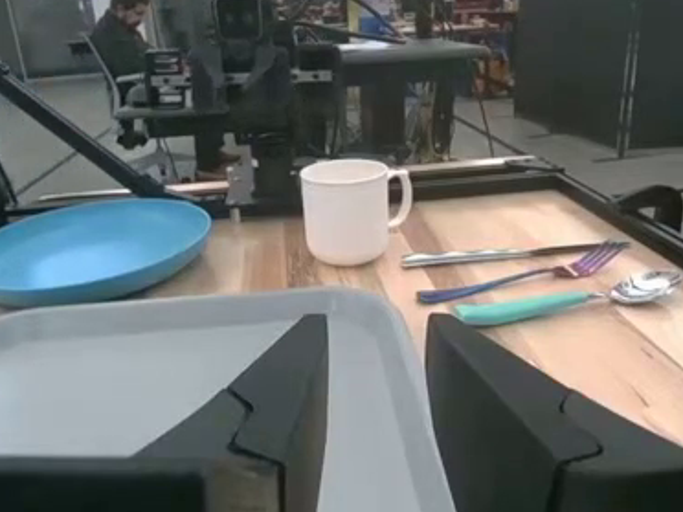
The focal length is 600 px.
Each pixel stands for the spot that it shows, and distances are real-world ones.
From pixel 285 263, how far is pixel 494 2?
15.573 feet

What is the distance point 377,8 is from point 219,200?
103.8 cm

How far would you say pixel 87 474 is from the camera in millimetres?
35

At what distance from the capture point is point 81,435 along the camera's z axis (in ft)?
1.228

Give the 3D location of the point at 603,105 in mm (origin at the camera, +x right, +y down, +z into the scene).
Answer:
(1852, -1072, 4258)

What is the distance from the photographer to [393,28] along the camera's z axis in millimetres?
1607

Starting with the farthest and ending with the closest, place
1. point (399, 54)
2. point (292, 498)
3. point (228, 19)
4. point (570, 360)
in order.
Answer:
point (399, 54) → point (228, 19) → point (570, 360) → point (292, 498)

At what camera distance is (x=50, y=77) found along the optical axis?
4257 millimetres

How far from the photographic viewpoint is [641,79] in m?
3.994

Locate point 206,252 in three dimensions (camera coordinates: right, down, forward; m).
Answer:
(-0.149, -0.004, 0.653)

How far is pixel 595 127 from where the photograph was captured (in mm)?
4379

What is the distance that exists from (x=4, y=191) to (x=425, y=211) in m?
0.535

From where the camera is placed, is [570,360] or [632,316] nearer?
[570,360]

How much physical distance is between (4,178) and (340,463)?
0.644 meters

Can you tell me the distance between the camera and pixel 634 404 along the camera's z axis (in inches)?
15.07

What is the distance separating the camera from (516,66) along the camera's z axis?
16.279 ft

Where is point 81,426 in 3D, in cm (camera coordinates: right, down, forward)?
(-16.9, 11.1, 38.4)

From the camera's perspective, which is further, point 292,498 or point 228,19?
point 228,19

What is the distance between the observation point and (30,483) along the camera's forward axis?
0.116ft

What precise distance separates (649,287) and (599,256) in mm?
93

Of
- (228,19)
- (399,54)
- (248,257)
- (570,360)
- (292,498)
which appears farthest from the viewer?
(399,54)

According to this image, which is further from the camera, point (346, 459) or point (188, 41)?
point (188, 41)

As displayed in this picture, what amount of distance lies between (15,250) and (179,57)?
0.280 meters
